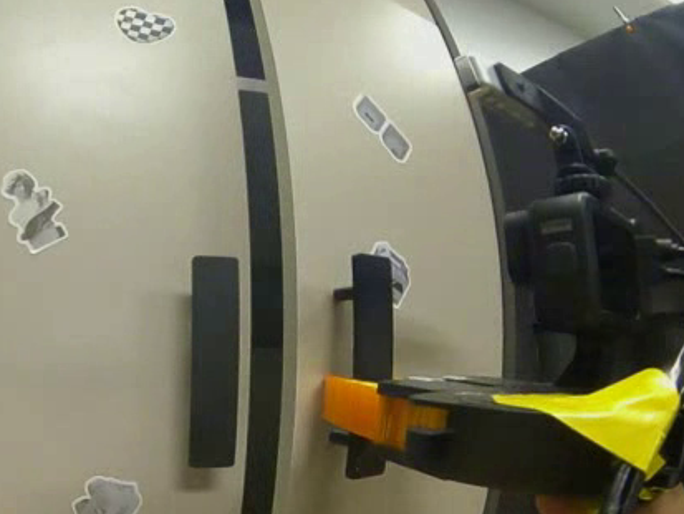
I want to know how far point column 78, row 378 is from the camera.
0.278 m
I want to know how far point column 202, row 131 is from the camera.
0.360 m
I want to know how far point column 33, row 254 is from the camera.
0.280 m
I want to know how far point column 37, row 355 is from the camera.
0.268 m
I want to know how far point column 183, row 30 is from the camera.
0.378 m
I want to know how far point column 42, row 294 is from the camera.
0.278 m
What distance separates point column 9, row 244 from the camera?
0.273 m
